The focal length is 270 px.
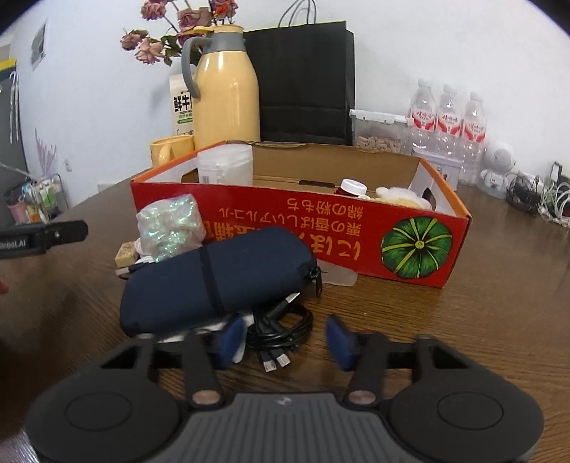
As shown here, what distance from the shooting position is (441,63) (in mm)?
408

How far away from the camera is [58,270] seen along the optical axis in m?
0.232

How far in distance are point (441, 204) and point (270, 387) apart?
23.1 cm

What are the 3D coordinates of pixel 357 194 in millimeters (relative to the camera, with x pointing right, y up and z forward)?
(79, 70, 281)

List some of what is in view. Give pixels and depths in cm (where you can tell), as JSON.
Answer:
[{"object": "red-capped bottle", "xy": [351, 187], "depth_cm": 28.0}, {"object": "plush toy", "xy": [399, 196]}, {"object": "coiled black cable", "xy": [281, 329]}, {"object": "navy pouch", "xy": [214, 281], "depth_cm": 15.7}, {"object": "red box", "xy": [299, 232]}, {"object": "white jar", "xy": [225, 164], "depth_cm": 25.9}]

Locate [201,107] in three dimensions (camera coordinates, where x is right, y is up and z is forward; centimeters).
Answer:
(-16.1, 28.6, 42.6)

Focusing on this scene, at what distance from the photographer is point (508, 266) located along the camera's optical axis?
234mm

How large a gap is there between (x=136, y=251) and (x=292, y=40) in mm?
523

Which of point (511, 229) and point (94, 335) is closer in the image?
point (94, 335)

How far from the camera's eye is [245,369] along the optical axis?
151mm

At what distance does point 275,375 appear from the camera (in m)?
0.148

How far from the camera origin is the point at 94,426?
0.037 metres

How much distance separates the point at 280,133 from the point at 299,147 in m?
0.191

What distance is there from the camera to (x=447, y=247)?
7.23 inches

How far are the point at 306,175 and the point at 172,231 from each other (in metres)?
0.279

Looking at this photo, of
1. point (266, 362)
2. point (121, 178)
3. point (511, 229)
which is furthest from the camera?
point (121, 178)

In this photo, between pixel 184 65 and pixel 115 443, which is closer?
pixel 115 443

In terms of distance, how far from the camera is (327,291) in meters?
0.210
